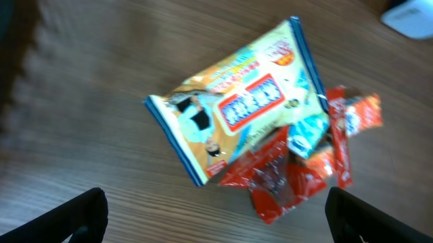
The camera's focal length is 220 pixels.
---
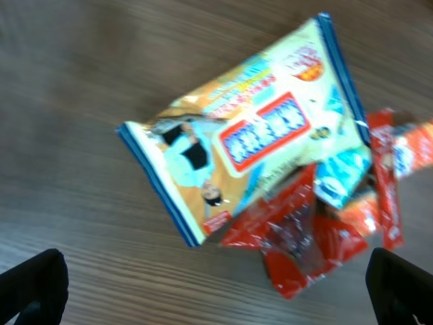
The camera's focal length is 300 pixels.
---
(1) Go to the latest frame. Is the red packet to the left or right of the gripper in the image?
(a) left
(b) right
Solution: b
